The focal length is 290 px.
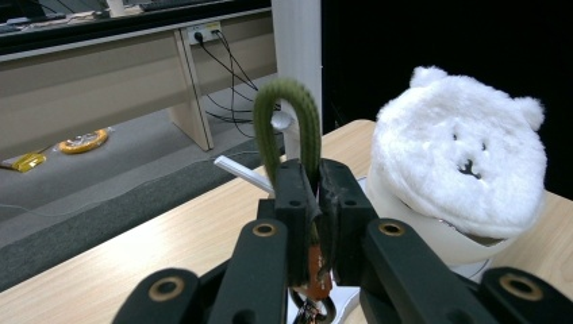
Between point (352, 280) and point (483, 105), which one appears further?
point (483, 105)

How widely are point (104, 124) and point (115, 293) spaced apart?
1.24 metres

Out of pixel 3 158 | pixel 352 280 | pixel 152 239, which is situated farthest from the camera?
pixel 3 158

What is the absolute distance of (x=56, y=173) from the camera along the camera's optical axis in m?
1.62

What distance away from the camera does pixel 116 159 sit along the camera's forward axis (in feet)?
5.59

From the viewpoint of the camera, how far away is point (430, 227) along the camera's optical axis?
22.5cm

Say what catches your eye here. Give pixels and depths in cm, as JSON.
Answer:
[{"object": "bear", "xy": [458, 168], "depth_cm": 22.8}]

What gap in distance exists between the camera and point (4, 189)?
1533 mm

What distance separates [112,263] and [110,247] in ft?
0.09

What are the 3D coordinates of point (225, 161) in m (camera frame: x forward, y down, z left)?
(0.175, -0.001, 0.037)

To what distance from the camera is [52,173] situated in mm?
1622

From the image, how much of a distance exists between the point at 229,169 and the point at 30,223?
162.6 cm

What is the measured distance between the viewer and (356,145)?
48.3 centimetres

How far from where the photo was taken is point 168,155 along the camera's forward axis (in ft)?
5.61

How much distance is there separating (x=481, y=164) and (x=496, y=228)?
0.169 ft

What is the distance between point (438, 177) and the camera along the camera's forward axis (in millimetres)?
218

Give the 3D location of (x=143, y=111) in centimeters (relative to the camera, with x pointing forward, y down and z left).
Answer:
(139.4, -24.3, 68.0)

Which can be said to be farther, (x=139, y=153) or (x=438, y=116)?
(x=139, y=153)
